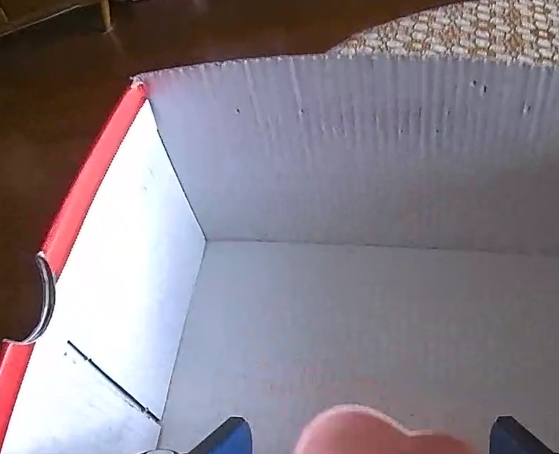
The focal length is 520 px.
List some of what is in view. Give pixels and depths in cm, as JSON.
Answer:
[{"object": "white box", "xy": [446, 174], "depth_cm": 20.6}]

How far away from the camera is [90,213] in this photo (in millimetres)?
167

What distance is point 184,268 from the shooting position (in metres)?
0.248

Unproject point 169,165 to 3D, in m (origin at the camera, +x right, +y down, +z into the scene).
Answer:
(-0.050, -0.028, 0.229)

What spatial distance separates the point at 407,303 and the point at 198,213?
0.111 meters

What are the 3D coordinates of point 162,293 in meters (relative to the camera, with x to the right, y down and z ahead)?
(-0.052, 0.028, 0.225)

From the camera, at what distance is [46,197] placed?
3.793 ft

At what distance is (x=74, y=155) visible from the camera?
48.24 inches

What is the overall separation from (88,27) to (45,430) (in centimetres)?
178.1

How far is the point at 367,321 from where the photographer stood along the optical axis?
22.7 centimetres

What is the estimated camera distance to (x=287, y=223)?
25.2cm

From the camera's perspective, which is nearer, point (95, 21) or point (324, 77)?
point (324, 77)

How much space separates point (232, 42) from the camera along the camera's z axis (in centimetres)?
137.9

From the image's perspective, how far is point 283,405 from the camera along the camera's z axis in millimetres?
211

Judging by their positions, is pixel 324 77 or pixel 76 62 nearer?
pixel 324 77

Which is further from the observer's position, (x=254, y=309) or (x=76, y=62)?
(x=76, y=62)

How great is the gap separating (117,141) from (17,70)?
5.662ft

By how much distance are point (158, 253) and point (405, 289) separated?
113 mm
